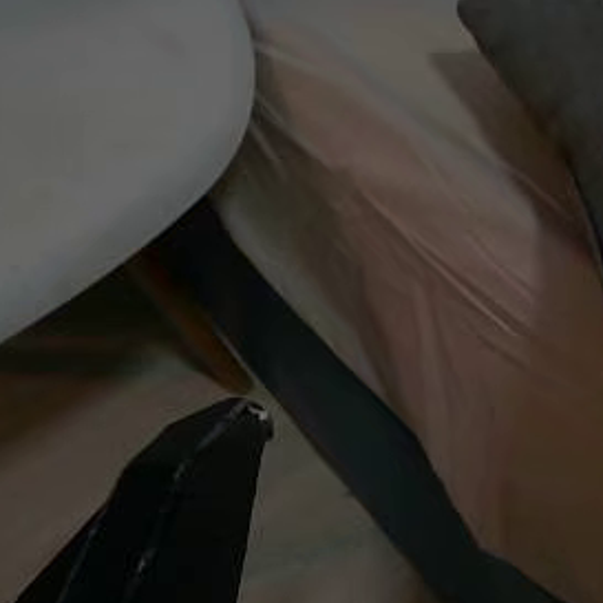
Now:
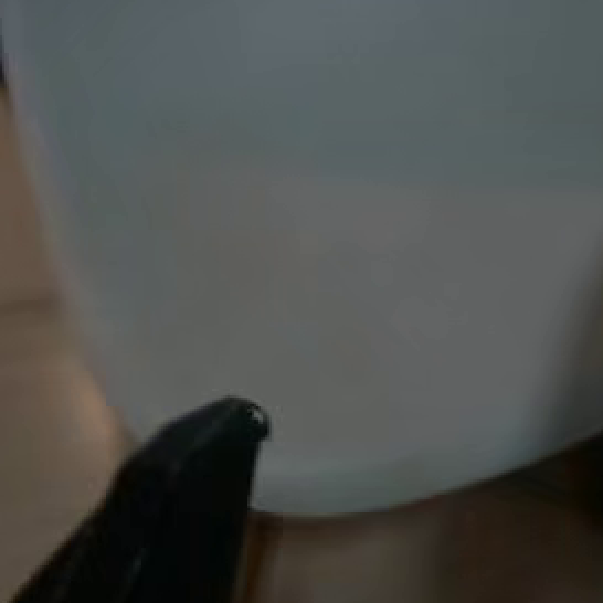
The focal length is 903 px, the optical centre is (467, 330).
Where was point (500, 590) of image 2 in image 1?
hidden
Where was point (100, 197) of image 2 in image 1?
out of view
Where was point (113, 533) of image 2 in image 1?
on the gripper
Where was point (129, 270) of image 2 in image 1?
out of view
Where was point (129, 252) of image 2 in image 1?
out of view
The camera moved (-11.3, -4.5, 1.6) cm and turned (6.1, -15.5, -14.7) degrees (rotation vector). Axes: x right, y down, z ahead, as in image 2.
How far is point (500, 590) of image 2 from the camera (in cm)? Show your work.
Same point in image 1: hidden, so can't triangulate
Estimated depth ≈ 83.9 cm
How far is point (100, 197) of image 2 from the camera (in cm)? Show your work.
Same point in image 1: out of view, so can't triangulate
Estimated depth ≈ 47.7 cm
